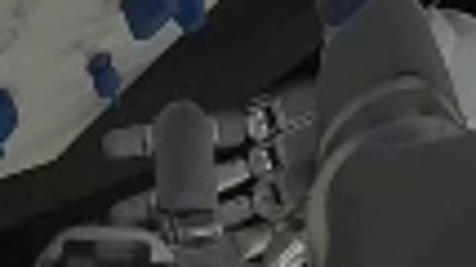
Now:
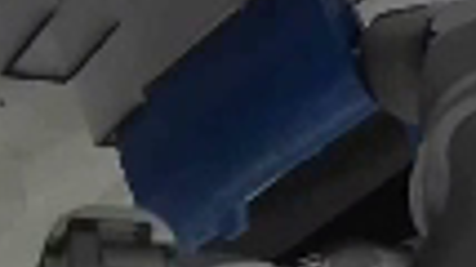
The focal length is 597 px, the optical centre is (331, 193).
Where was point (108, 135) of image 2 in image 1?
out of view
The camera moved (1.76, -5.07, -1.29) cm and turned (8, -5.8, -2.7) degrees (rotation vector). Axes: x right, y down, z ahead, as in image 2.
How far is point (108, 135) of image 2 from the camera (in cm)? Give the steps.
Match in image 1: out of view, so can't triangulate
Depth ≈ 14.2 cm
